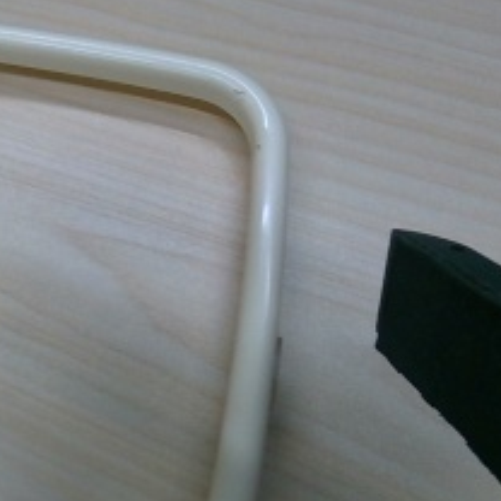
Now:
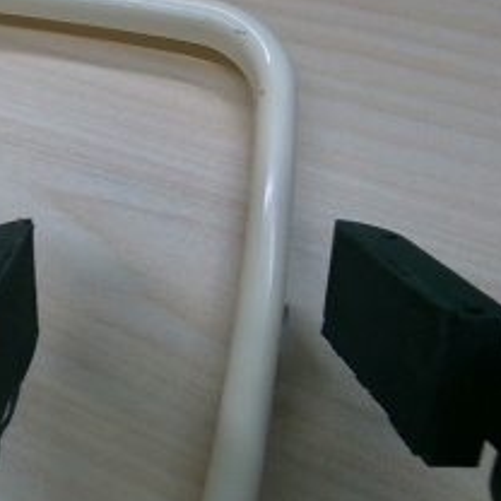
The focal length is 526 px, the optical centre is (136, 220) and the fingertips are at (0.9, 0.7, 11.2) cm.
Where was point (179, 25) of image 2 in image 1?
[182, 82]
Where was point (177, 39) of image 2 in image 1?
[181, 95]
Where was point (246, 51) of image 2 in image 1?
[244, 108]
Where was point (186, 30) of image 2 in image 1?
[189, 87]
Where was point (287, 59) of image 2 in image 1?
[279, 113]
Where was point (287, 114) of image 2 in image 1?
[280, 159]
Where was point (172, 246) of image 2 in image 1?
[177, 282]
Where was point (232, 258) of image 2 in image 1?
[230, 293]
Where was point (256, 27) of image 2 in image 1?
[252, 87]
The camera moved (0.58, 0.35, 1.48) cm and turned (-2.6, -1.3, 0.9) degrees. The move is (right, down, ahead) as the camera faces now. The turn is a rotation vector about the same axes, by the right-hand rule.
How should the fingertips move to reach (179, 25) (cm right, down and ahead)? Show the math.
In image 1: (182, 82)
Lens distortion: small
Corrected for the turn = (182, 82) rotated by (2.6, 1.3, -0.9) degrees = (192, 55)
Parallax in y = 55 − 25 = 30 px
Pixels from centre = 55 − 220 = -165 px
Depth = (focal length × move down − pixels from centre × move ahead) / parallax = (526 × 0.35 − (-165) × 1.48) / 30 = (184.1 − (-244.2)) / 30 = 428.3 / 30 = 14.3 cm
Right of the camera = (x − centre x) × depth / focal length = (179 − 136) × 14.3 / 526 = 1.2 cm
Down from the camera = (y − centre y) × depth / focal length = (25 − 220) × 14.3 / 526 = -5.3 cm
From the fingertips = (right, down, depth) − fingertips = (1.2, -5.3, 14.3) − (0.9, 0.7, 11.2) = (0.3, -6.0, 3.1) cm
Would the fingertips close on that exact spot? no
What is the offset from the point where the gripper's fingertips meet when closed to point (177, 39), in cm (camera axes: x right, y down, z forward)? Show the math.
In image 1: (181, 95)
Lens distortion: small
Corrected for the turn = (181, 95) rotated by (2.6, 1.3, -0.9) degrees = (191, 68)
Parallax in y = 68 − 39 = 29 px
Pixels from centre = 68 − 220 = -152 px
Depth = (focal length × move down − pixels from centre × move ahead) / parallax = (526 × 0.35 − (-152) × 1.48) / 29 = (184.1 − (-224.96)) / 29 = 409.06 / 29 = 14.1 cm
Right of the camera = (x − centre x) × depth / focal length = (177 − 136) × 14.1 / 526 = 1.1 cm
Down from the camera = (y − centre y) × depth / focal length = (39 − 220) × 14.1 / 526 = -4.9 cm
From the fingertips = (right, down, depth) − fingertips = (1.1, -4.9, 14.1) − (0.9, 0.7, 11.2) = (0.2, -5.6, 2.9) cm
Would the fingertips close on that exact spot? no
